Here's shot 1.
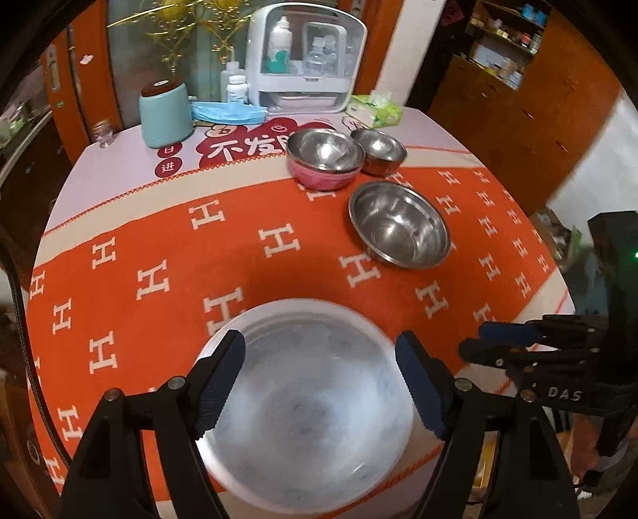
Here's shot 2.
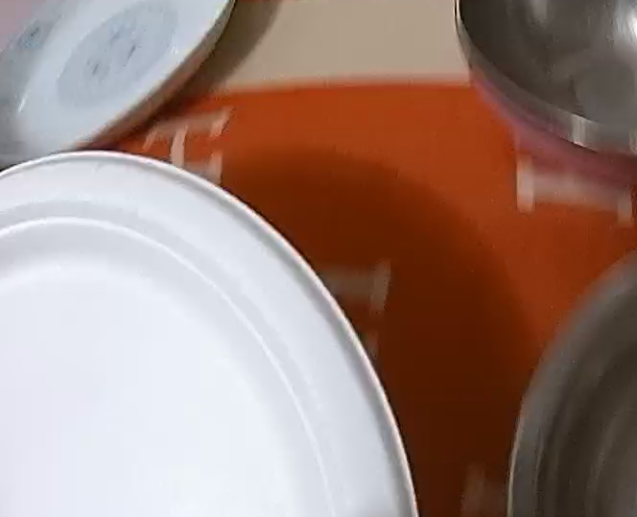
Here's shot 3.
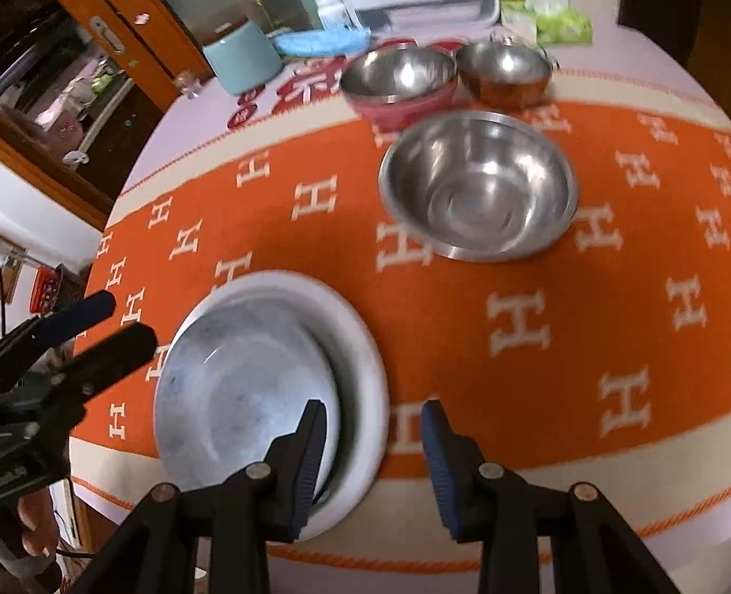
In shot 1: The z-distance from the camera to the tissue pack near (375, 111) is 49.6 cm.
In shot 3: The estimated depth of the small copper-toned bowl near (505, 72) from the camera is 28.0 cm.
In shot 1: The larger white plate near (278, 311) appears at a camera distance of 24.6 cm.
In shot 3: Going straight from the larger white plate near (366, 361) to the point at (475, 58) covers 34.5 cm.
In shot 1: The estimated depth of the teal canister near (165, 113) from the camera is 32.4 cm.
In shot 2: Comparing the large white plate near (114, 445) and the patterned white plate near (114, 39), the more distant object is the patterned white plate.
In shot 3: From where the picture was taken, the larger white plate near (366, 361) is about 21.8 cm away.
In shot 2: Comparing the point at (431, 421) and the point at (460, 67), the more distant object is the point at (460, 67).
